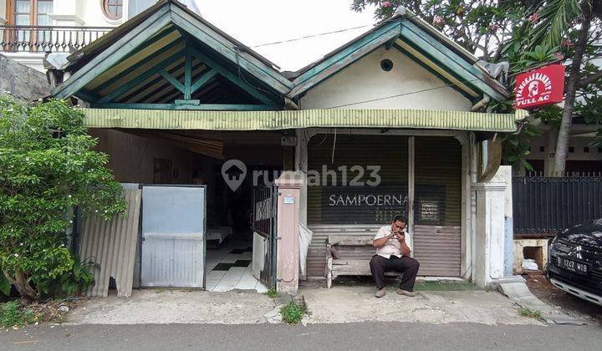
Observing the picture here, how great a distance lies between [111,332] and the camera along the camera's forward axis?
398 centimetres

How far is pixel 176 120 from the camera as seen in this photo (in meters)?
4.63

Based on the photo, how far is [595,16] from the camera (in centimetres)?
734

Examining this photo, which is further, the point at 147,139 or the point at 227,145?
the point at 227,145

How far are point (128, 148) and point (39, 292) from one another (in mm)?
3199

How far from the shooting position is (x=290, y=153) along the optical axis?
593 cm

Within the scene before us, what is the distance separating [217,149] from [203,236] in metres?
2.14

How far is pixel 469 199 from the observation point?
609 centimetres

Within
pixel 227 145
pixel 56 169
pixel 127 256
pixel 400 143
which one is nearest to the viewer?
pixel 56 169

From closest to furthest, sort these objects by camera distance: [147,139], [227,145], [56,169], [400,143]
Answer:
[56,169] → [400,143] → [147,139] → [227,145]

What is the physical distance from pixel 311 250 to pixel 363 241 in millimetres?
928

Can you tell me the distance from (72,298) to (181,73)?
4.04m

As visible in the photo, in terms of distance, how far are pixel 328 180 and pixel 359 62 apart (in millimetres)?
2091

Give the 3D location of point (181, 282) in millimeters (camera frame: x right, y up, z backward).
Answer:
(-1858, -1664, -5328)

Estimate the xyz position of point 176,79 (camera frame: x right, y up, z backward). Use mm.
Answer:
(-2112, 1628, -5852)

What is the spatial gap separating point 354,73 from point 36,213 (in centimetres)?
491

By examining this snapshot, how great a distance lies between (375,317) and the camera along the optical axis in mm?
4504

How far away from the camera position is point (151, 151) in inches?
317

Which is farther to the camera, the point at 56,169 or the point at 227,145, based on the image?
the point at 227,145

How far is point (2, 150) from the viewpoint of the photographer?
3828 mm

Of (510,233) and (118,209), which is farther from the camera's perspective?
(510,233)

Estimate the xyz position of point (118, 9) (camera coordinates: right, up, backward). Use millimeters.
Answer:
(-5077, 4612, -9562)

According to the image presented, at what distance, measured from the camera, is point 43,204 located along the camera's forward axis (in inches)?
161
